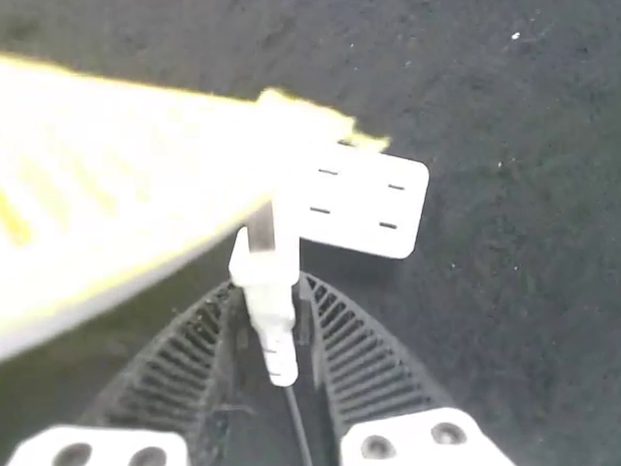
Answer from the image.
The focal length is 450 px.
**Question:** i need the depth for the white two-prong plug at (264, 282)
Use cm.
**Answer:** around 10.6 centimeters

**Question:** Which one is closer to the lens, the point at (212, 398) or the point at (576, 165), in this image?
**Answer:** the point at (212, 398)

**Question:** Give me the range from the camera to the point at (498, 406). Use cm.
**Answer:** around 16.0 centimeters

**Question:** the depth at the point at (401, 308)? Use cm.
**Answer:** around 15.7 centimeters

